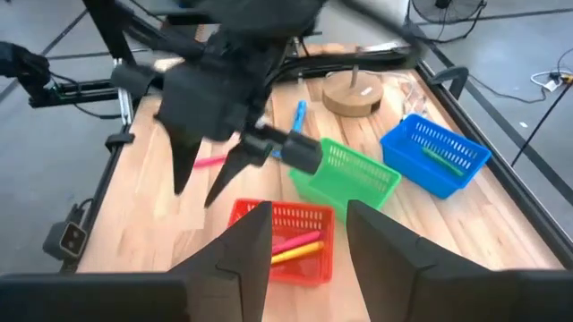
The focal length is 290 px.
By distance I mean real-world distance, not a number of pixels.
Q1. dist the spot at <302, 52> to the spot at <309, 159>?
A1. 0.663 metres.

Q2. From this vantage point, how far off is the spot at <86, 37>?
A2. 2.944 metres.

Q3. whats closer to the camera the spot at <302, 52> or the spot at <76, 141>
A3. The spot at <302, 52>.

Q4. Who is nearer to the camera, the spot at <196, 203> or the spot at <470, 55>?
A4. The spot at <196, 203>.

